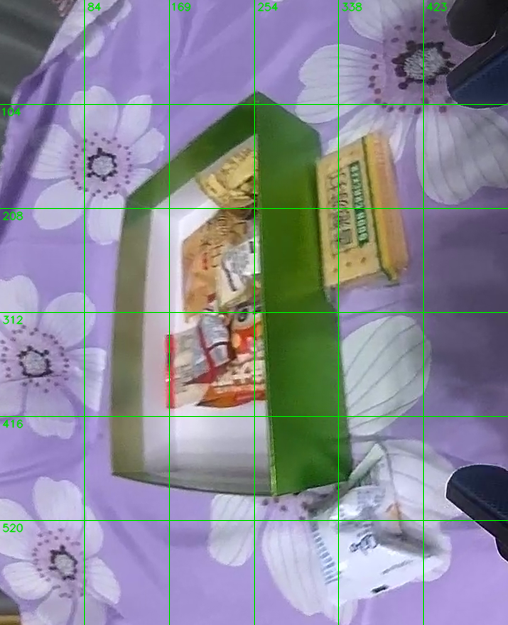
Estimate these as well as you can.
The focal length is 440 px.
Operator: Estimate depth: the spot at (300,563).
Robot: About 270 millimetres.
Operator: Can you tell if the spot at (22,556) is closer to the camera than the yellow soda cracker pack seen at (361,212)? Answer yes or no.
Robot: No.
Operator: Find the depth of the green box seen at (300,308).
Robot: About 261 millimetres.
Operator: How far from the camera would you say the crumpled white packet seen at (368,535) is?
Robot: About 198 millimetres.
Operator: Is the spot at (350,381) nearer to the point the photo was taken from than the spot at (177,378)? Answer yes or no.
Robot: Yes.
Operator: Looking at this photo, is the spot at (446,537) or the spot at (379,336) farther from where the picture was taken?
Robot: The spot at (379,336).
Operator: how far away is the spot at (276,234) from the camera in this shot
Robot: About 262 millimetres.
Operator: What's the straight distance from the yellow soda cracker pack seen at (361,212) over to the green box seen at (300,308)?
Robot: About 72 millimetres.
